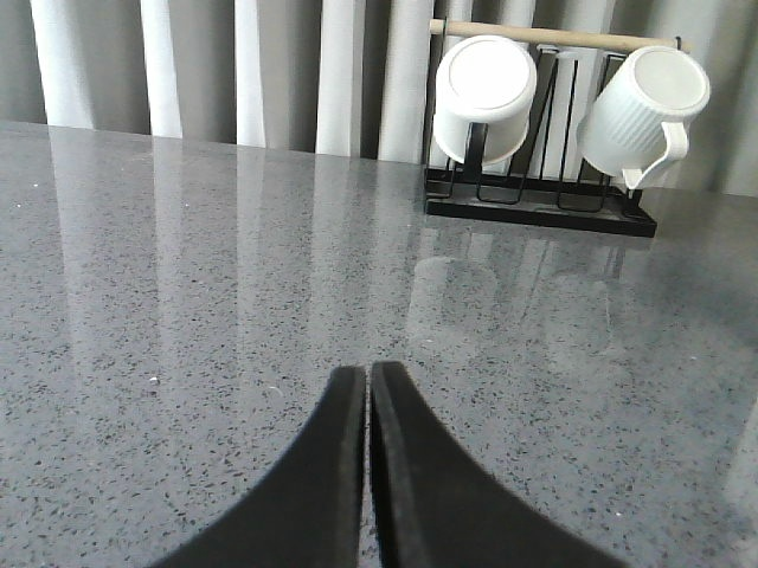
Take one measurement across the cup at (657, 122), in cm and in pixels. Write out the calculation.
Physical span ≈ 8.8 cm
Edges: (605, 87), (687, 142)
Apparent span = √((687 − 605)² + (142 − 87)²) = 99 px
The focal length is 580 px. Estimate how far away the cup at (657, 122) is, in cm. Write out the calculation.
Depth = focal length × physical span ÷ apparent span = 580 × 8.8 ÷ 99 = 51.6 cm
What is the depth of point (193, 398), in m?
0.29
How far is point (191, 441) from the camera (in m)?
0.26
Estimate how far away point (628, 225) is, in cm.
56.6
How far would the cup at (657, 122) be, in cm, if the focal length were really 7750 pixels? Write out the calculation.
Depth = focal length × physical span ÷ apparent span = 7750 × 8.8 ÷ 99 = 688.9 cm
